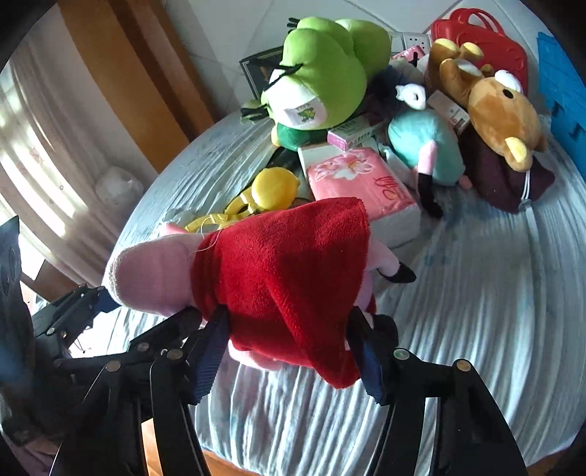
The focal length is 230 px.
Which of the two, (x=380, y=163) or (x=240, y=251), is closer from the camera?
(x=240, y=251)

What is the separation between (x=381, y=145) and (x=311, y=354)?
24.9 cm

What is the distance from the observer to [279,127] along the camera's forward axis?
270mm

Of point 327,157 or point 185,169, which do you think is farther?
point 185,169

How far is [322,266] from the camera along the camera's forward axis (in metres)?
0.100

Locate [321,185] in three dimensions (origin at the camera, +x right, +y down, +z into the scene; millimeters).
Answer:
(33, -65, 219)

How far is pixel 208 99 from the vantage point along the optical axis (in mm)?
649

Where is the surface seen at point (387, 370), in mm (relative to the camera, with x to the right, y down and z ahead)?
(36, 44, 68)

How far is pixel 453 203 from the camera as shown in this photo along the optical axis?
0.678 ft

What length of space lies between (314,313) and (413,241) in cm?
15.4

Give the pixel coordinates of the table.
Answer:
(476, 330)

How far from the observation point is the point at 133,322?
0.256 metres

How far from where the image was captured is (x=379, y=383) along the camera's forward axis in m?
0.065

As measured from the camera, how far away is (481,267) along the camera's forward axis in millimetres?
157

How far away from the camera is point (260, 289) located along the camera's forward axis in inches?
4.08

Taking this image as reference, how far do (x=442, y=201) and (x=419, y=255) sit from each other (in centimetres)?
8.5

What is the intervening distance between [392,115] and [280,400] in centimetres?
32.7
